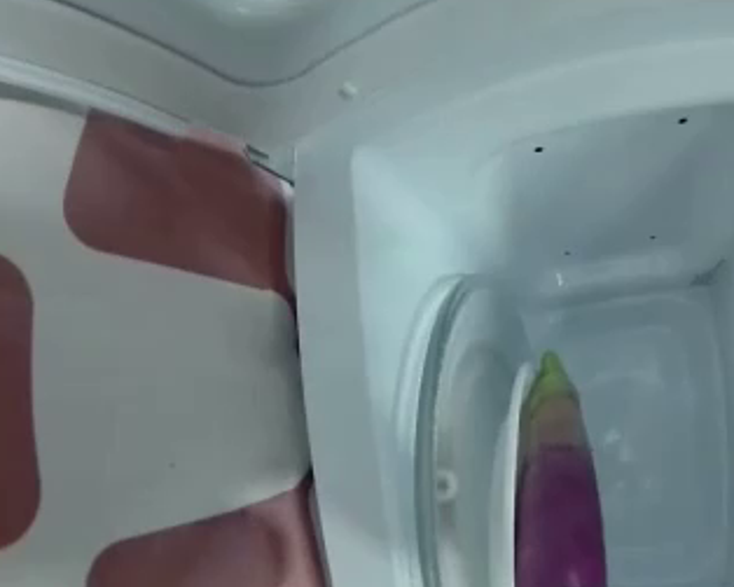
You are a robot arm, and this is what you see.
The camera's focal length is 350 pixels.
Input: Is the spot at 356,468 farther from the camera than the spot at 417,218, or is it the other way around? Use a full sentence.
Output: Of the spot at 356,468 and the spot at 417,218, the more distant from the viewpoint is the spot at 417,218.
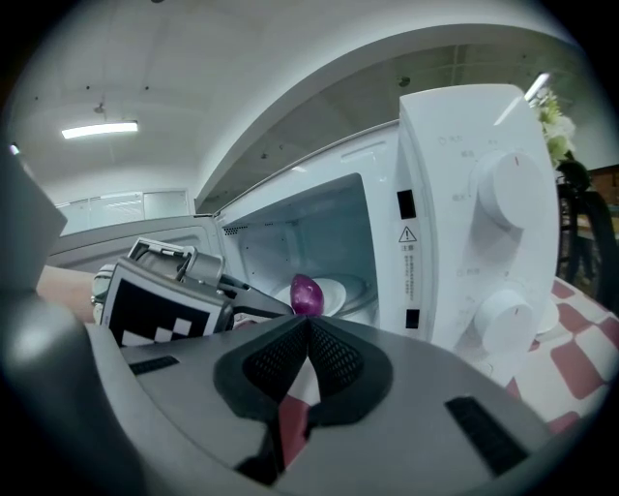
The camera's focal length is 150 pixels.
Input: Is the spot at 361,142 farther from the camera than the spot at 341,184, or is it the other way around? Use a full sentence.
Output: Of the spot at 361,142 and the spot at 341,184, the more distant from the viewpoint is the spot at 341,184.
